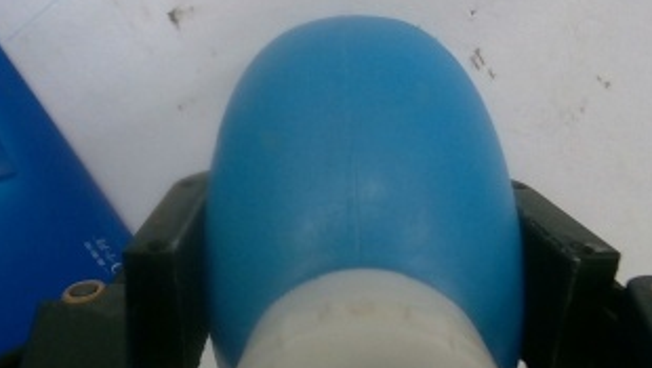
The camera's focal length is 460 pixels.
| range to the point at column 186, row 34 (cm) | 21.8 |
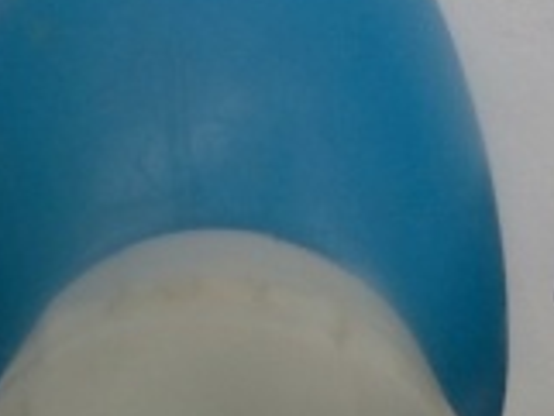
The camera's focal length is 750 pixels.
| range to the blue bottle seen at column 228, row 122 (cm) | 5.2 |
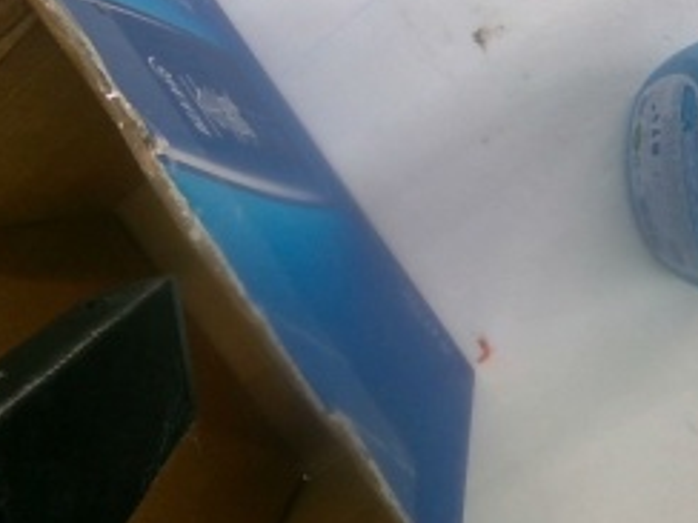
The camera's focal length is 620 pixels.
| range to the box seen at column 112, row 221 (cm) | 28.8 |
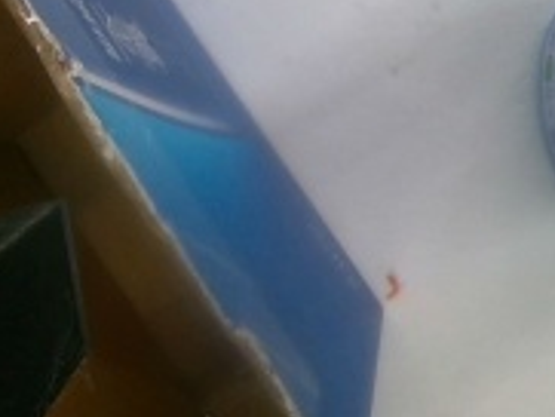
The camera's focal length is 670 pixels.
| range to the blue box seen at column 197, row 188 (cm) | 16.3 |
